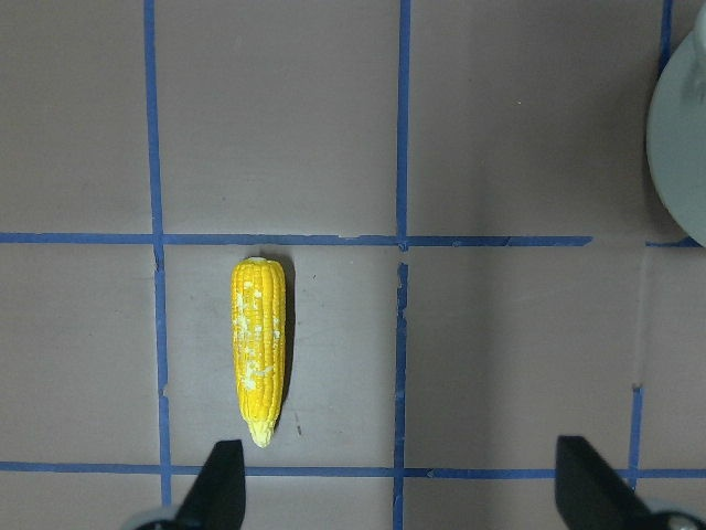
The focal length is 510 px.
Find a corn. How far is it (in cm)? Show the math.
Pixel: (258, 276)
Endpoints: (258, 257), (258, 445)
Size in the image = 445 − 257 = 188 px
Actual size ≈ 18.6 cm
Distance from the camera = focal length × actual size / size in the image = 510 × 18.6 / 188 = 50.5 cm
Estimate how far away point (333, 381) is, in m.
0.511
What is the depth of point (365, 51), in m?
0.472
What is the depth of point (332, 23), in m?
0.470
